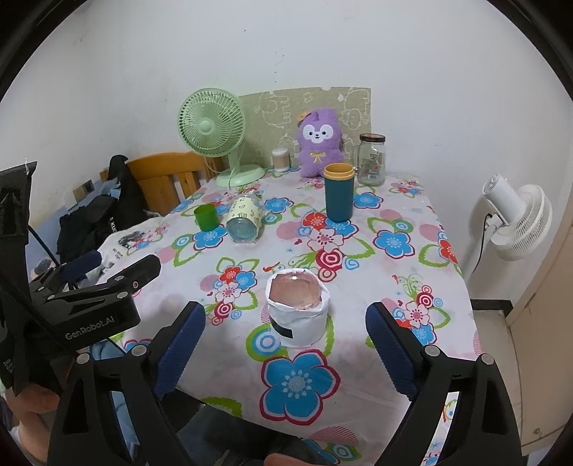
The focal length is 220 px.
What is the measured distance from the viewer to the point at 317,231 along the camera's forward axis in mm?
418

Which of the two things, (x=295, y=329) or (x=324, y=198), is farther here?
(x=324, y=198)

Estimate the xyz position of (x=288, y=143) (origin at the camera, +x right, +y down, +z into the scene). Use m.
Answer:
(0.011, -0.350, 0.714)

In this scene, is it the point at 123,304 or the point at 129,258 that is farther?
the point at 129,258

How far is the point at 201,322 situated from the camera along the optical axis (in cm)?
10.2

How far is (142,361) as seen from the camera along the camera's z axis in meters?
0.061

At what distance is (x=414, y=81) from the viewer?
17.83 inches

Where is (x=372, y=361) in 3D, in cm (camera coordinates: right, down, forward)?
(10.0, 13.4, 21.1)

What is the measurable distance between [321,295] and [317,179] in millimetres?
502

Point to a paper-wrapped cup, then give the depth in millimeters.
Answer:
(298, 313), 202 millimeters

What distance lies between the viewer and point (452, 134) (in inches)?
19.85

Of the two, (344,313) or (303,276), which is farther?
(344,313)

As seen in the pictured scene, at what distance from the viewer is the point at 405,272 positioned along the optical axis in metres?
0.310

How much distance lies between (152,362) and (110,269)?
1.636 ft

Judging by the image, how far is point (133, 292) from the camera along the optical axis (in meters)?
0.120

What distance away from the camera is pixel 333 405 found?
178 millimetres

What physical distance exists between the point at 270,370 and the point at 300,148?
68.8 centimetres

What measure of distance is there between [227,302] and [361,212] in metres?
0.341
